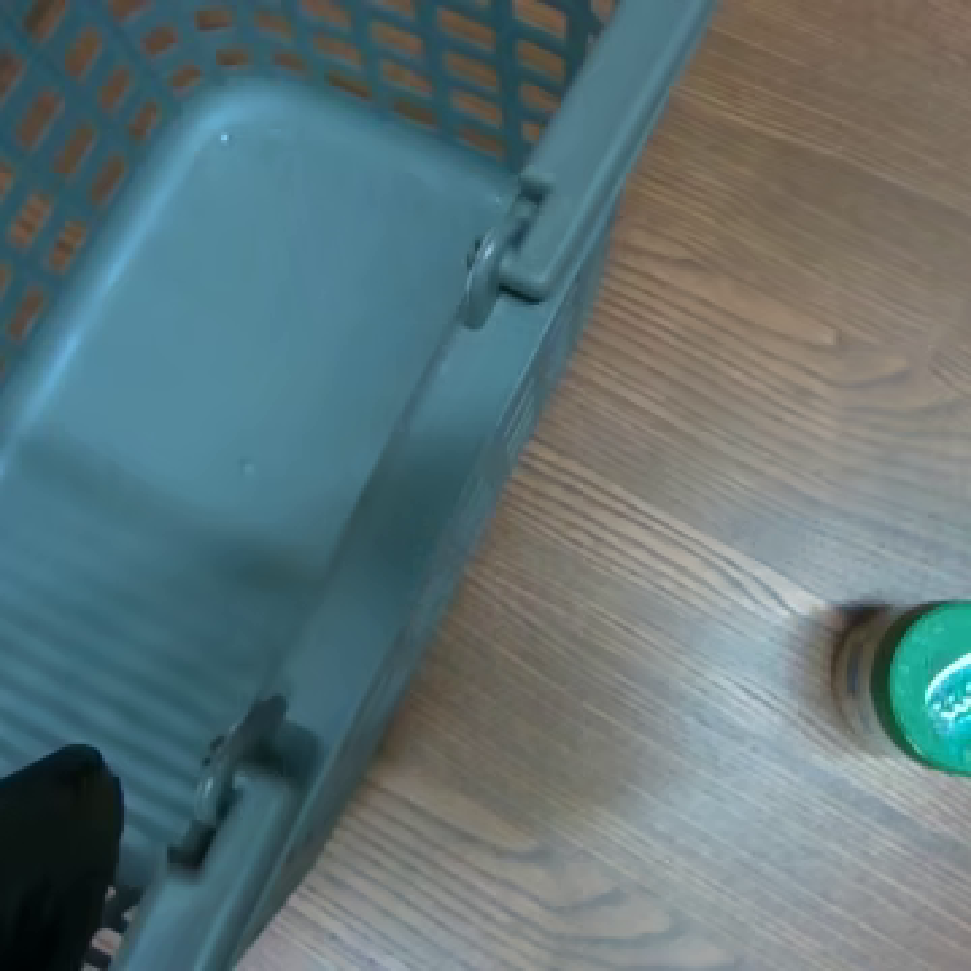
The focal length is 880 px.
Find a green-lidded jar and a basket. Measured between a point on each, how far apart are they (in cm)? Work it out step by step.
Green-lidded jar: pixel (945, 664), depth ≈ 32.6 cm
Basket: pixel (160, 252), depth ≈ 44.3 cm
Offset across the image ≈ 39.7 cm
Depth offset = 44.3 - 32.6 = 11.7 cm
Distance = √(offset across the image² + depth offset²) = √(39.7² + 11.7²) = 41.4 cm
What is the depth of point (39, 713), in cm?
40.3
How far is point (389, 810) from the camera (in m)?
0.40
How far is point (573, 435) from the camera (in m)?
0.43
